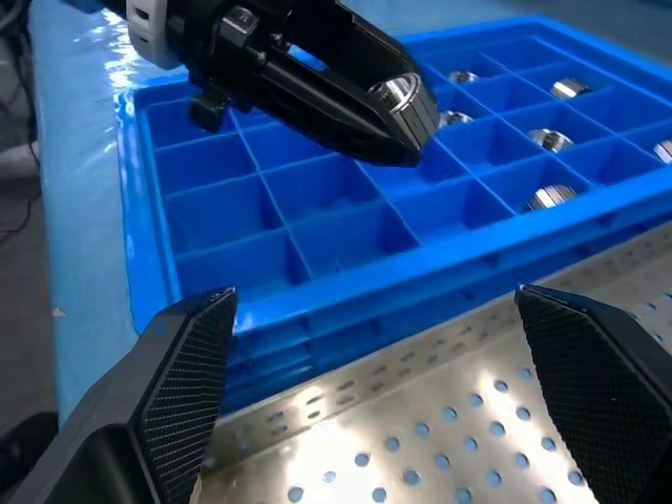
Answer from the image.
Is the point at (339, 261) in excess of 10 centimeters from the lens? Yes or no?
yes

Which one is more in the foreground, the point at (614, 450) or the point at (464, 344)?
point at (614, 450)

distance from camera to the point at (349, 60)? Give it in centimeters.
18.0

How far would I have to move to get from the point at (349, 60) to the point at (643, 286) in a straight line? Give it in centimeters.
20.7

How far is the point at (380, 438) from me, looking through this camera? Give it in centimeters.
18.0

camera to the point at (643, 286) distance pls
Give it in centimeters.
23.3

depth from camera for the point at (515, 128)
Give it in centimeters.
26.3

